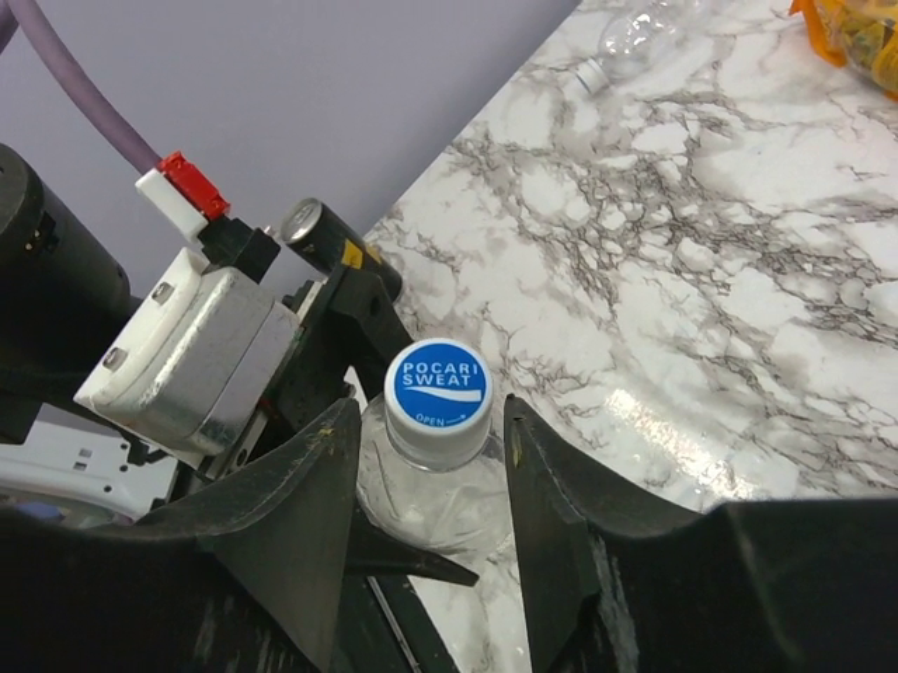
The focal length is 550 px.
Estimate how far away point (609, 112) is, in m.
0.589
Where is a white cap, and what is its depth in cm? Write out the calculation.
Pixel: (438, 386)
Endpoints: (438, 338), (438, 470)
Size in the image = 470 - 338 = 132 px
Physical size: about 3.8 cm
Depth = focal length * physical size / size in the image = 550 * 3.8 / 132 = 15.8 cm
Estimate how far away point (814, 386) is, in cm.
36.8
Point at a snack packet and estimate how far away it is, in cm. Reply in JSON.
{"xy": [849, 31], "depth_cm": 42.9}
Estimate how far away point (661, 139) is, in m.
0.535
